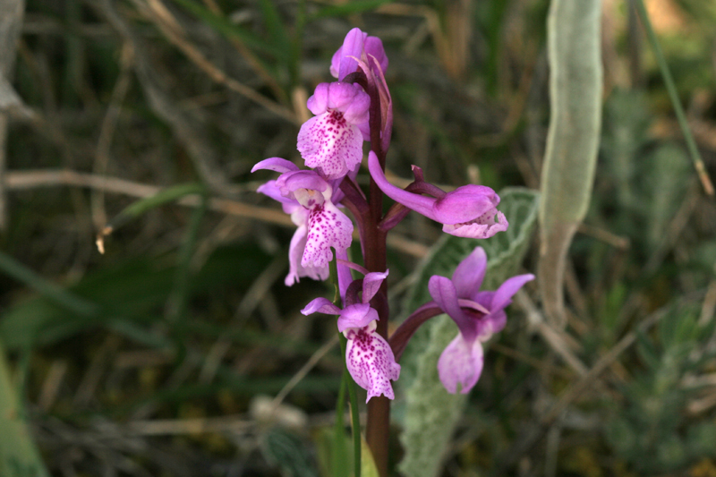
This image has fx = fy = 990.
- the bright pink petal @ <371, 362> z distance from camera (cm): 15.4
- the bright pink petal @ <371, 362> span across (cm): 0.7
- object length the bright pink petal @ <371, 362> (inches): 0.5
